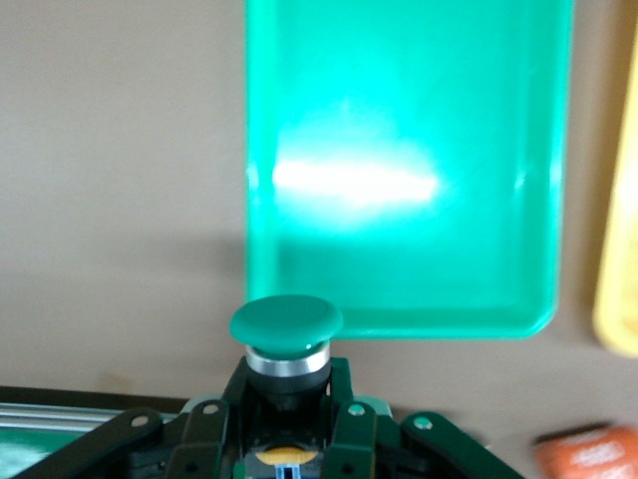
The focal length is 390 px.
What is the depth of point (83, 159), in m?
0.324
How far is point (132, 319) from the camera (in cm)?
33.6
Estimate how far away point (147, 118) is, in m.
0.322
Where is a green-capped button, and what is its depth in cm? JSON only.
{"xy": [286, 324], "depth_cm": 13.7}
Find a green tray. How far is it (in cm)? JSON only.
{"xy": [406, 119], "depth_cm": 32.4}
